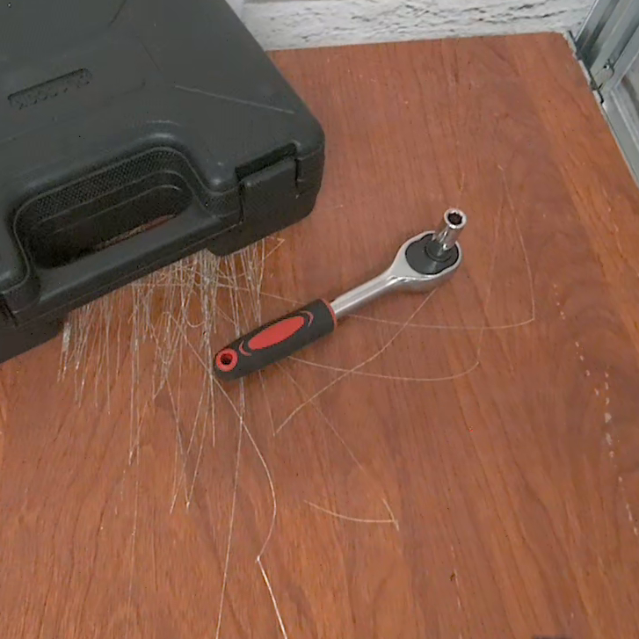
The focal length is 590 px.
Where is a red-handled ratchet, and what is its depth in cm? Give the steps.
Position in the image: (431, 255)
Opposite edges: (224, 379), (456, 238)
Size in pixels = √((456 − 224)² + (379 − 238)²) = 271 px
Real size ≈ 14.2 cm
Distance = focal length × real size ÷ size in pixels = 590 × 14.2 ÷ 271 = 30.9 cm
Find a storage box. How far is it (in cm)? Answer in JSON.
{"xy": [68, 130], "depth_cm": 30.4}
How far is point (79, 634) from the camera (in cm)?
26.0
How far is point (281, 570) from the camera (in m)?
0.27
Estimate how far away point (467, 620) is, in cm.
26.5
